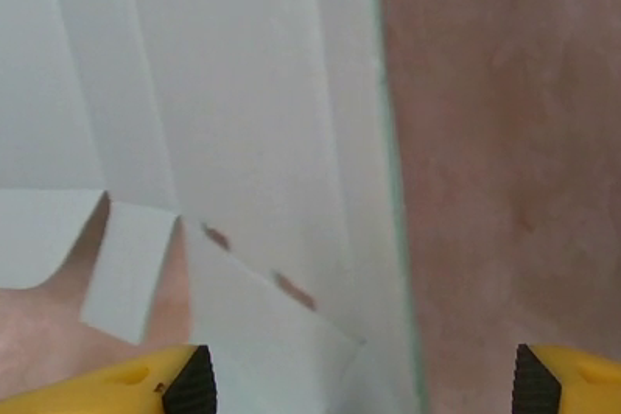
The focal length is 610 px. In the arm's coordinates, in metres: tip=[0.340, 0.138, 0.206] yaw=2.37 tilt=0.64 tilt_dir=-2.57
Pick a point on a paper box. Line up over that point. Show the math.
Paper box: pixel (122, 3)
Spot straight below the gripper: (294, 292)
Error right in the image ~ -0.058 m
Error up in the image ~ 0.091 m
Image right, in the arm's axes = (cos(yaw), sin(yaw)) = (cos(2.37), sin(2.37)) = (-0.717, 0.697)
Image up, in the arm's axes = (-sin(yaw), cos(yaw)) = (-0.697, -0.717)
Move = error right * image right + error up * image up = -0.058 * (-0.717, 0.697) + 0.091 * (-0.697, -0.717) = (-0.022, -0.106) m
Target = tip + move = (0.340, 0.138) + (-0.022, -0.106) = (0.318, 0.032) m
Length of the move = sqrt((-0.022)**2 + (-0.106)**2) = 0.108 m
Lined up before moving (within 0.02 m)? 0.108 >= 0.02, so no
